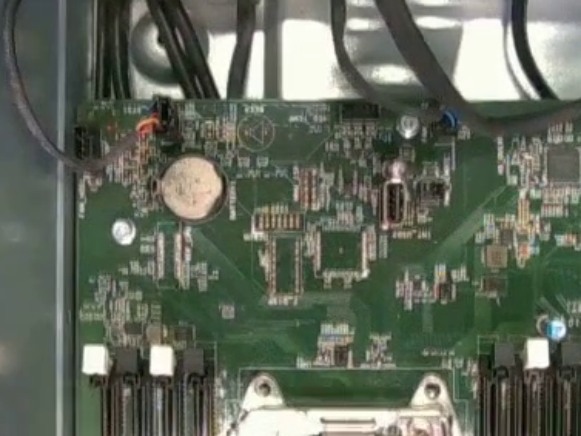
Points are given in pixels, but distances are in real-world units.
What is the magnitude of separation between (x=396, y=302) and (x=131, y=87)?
12.3 cm

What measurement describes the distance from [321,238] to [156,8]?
0.099 m

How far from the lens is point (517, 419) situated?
195mm

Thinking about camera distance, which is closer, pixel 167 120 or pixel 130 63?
pixel 167 120

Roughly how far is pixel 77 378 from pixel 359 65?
145 millimetres

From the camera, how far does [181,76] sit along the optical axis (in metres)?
0.218

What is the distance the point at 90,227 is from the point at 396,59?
0.399 ft

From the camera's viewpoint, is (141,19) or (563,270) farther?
(141,19)

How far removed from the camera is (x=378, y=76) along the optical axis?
219mm

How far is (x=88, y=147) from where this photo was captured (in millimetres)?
201

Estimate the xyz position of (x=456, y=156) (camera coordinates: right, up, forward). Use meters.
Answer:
(0.056, 0.021, 0.203)

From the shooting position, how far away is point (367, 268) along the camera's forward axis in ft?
0.665

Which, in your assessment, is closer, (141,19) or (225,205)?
(225,205)

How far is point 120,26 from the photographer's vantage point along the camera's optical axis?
8.96 inches

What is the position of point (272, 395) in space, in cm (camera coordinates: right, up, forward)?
(-0.6, -5.9, 20.1)

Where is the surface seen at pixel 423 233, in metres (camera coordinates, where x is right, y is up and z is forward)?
(0.044, -0.005, 0.202)

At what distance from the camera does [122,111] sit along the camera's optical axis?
0.690 feet

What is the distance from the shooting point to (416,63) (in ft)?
0.505

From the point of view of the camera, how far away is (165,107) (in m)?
0.194

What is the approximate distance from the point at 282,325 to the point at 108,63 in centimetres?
11.3

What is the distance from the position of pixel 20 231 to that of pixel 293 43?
112mm
